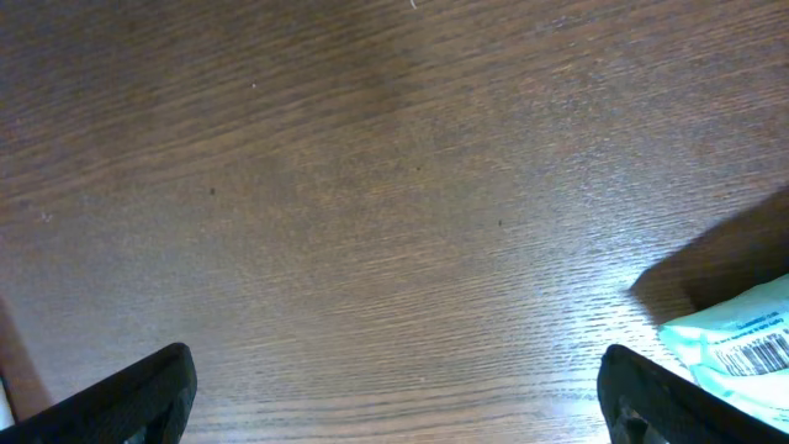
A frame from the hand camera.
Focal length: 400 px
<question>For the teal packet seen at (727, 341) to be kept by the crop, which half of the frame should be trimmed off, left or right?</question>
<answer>Left.</answer>
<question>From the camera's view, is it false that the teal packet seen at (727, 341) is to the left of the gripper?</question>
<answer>Yes.</answer>
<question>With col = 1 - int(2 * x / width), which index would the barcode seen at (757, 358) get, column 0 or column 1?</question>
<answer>Column 0.</answer>
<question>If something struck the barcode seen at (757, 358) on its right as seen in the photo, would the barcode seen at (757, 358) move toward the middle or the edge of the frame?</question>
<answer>The middle.</answer>
